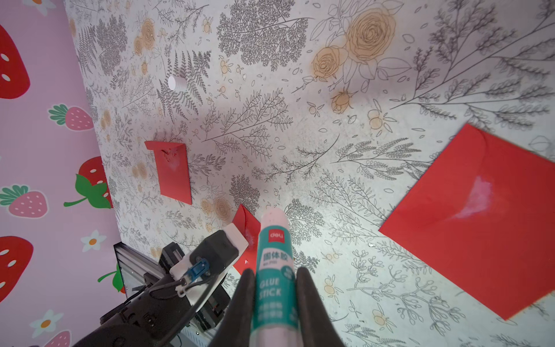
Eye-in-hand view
Seen from behind a backlit sign showing this photo, does the red envelope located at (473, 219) appear to the right or left of the small white cylinder located at (176, 82)?
Options: left | right
left
For someone standing across from the camera and looking straight back at it, is the red envelope to the left or right of the small white cylinder located at (176, 82)?
Options: left | right
left
If two balls were rolled at equal speed straight from the camera, one to the red envelope and one to the small white cylinder located at (176, 82), which object would be hit later, the small white cylinder located at (176, 82) or the red envelope?
Options: the small white cylinder | the red envelope
the small white cylinder
If they were exactly equal in size, which would fill less of the frame: the small white cylinder located at (176, 82) or the red envelope?
Options: the red envelope | the small white cylinder
the small white cylinder
